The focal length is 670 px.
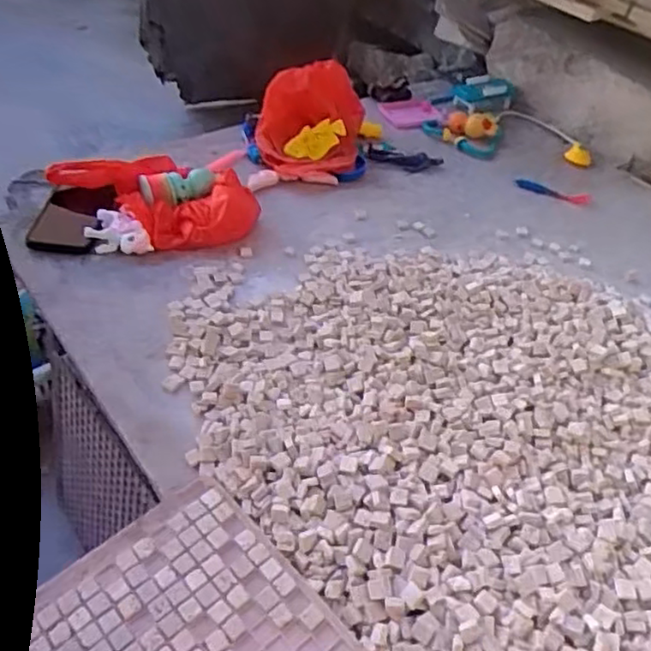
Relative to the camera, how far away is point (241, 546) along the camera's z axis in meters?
0.58

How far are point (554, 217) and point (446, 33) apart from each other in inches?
18.79

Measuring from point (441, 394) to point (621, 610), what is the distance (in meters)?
0.26

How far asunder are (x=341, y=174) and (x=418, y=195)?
12.6cm

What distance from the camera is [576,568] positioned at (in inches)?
22.51

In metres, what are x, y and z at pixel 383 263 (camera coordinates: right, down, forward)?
(0.076, -0.082, 0.888)

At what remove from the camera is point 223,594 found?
1.795 ft

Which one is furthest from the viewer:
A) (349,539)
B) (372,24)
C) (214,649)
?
(372,24)

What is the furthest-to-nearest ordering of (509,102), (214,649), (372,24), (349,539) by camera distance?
(372,24), (509,102), (349,539), (214,649)

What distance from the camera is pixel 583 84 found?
48.22 inches

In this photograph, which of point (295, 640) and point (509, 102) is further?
point (509, 102)

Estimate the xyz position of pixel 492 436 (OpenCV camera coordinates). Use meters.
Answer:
(0.168, 0.111, 0.677)

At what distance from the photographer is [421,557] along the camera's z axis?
0.56 metres

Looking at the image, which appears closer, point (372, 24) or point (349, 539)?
point (349, 539)

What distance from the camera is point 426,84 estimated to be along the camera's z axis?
1.35m

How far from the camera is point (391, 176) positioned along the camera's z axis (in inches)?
42.63

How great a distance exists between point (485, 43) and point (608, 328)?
0.74 meters

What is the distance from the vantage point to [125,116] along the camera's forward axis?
202.5 cm

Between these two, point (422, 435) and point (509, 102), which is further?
point (509, 102)

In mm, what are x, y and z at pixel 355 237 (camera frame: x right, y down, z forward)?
(43, -124, 957)

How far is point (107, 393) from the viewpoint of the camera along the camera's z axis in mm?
693

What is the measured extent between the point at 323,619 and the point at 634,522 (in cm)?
30.0

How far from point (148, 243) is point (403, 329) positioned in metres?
0.33
